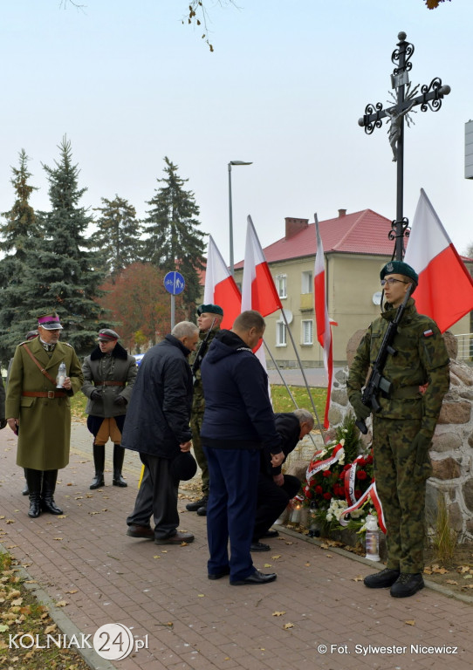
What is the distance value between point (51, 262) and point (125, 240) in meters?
39.0

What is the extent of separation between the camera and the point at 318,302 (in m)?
7.97

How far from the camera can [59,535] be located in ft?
23.1

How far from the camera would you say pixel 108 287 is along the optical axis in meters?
47.1

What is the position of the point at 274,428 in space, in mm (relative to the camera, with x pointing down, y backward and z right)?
(688, -5309, 278)

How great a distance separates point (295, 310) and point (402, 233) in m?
40.7

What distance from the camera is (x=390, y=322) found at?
5137 millimetres

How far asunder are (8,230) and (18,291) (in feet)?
31.0

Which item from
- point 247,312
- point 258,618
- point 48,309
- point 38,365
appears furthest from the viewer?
point 48,309

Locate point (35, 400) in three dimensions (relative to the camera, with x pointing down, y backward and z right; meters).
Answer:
(0.73, -8.01, -2.23)

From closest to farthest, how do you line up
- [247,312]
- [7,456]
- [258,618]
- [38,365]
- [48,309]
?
1. [258,618]
2. [247,312]
3. [38,365]
4. [7,456]
5. [48,309]

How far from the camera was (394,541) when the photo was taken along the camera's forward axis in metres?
5.27

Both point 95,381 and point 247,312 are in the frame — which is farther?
point 95,381

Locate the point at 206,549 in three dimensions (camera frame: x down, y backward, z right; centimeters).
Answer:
(190, -643, -27)

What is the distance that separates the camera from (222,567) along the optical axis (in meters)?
5.61

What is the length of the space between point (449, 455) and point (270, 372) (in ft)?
108

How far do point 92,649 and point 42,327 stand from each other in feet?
14.8

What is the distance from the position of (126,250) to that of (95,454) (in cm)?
5638

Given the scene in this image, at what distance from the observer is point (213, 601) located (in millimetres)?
5047

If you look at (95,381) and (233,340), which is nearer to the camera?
(233,340)

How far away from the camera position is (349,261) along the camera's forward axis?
44219 millimetres

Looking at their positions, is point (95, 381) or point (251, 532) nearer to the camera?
point (251, 532)

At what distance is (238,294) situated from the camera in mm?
9086
